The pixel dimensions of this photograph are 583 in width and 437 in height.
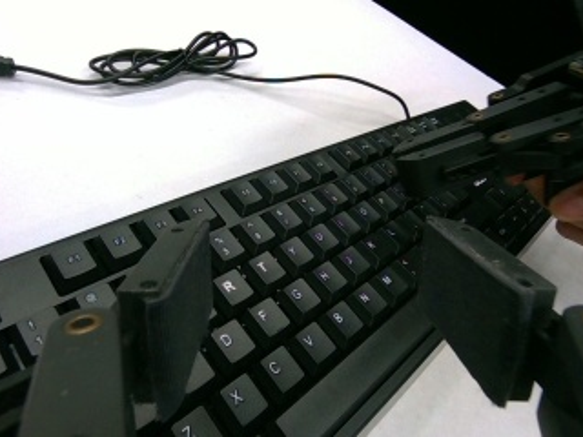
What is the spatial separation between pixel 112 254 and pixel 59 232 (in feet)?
0.144

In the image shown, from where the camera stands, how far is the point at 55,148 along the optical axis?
213 mm

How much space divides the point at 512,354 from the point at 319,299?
107 mm

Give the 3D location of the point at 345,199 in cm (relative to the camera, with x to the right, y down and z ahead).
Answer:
(3.0, -1.1, 22.6)

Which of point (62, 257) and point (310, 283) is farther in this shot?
point (310, 283)

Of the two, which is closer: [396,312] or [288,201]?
[396,312]

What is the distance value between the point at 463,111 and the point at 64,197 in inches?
13.36

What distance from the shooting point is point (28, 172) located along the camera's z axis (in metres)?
0.197

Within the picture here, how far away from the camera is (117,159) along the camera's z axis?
22.2 centimetres

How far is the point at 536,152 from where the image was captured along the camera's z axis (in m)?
0.174

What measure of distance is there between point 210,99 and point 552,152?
21.9 centimetres

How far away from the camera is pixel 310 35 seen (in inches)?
16.81

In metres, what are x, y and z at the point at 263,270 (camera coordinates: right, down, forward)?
(-0.013, 0.023, 0.175)

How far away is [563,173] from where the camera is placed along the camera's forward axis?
0.570 feet

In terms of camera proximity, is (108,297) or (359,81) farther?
(359,81)

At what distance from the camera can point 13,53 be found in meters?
0.255

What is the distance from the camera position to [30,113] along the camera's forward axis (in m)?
0.224

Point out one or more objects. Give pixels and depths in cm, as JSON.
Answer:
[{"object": "letter keys", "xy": [265, 274], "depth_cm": 17.4}]
